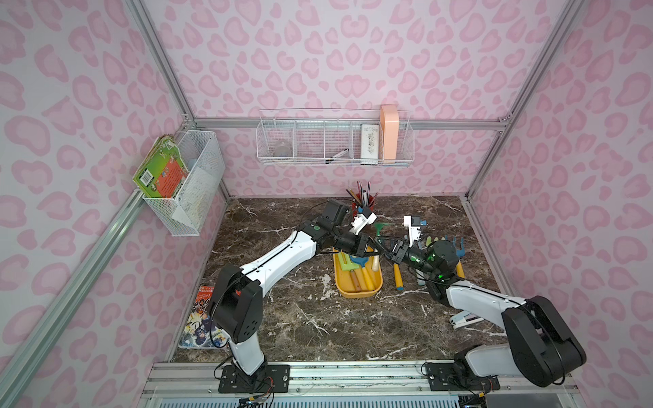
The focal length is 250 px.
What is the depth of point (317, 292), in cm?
92.5
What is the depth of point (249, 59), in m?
0.825
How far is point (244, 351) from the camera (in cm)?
55.9
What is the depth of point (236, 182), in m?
1.212
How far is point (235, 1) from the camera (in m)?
0.716
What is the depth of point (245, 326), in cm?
46.6
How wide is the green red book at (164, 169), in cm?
14.5
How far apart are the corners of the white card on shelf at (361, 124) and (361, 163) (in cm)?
14.6
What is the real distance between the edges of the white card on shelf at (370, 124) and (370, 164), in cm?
15.1
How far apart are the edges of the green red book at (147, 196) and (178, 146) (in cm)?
18.4
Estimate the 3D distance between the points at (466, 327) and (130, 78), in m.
1.264
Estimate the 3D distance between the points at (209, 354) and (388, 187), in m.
0.979
